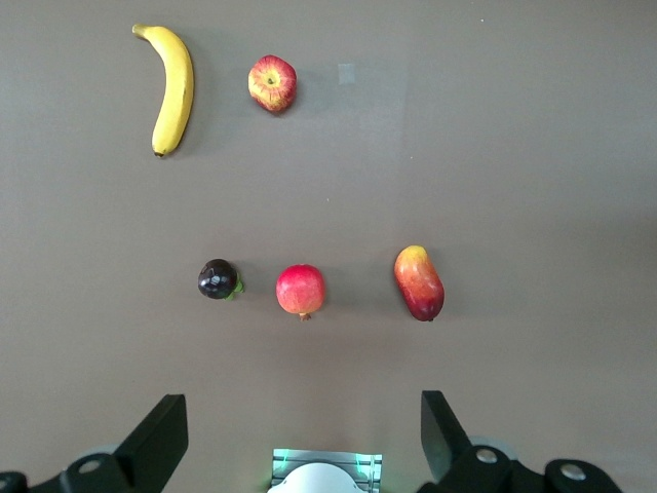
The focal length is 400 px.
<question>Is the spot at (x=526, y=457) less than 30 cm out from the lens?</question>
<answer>no</answer>
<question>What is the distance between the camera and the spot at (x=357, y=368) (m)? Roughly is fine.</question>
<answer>The depth is 0.68 m.</answer>
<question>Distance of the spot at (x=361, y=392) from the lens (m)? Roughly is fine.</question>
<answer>Close to 0.69 m.</answer>
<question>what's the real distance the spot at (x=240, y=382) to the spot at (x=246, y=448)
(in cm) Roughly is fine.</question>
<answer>That's roughly 13 cm.</answer>
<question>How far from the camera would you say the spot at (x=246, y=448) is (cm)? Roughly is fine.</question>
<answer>Estimated at 71 cm.</answer>
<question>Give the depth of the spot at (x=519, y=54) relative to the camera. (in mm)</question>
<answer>It's about 592 mm away.</answer>
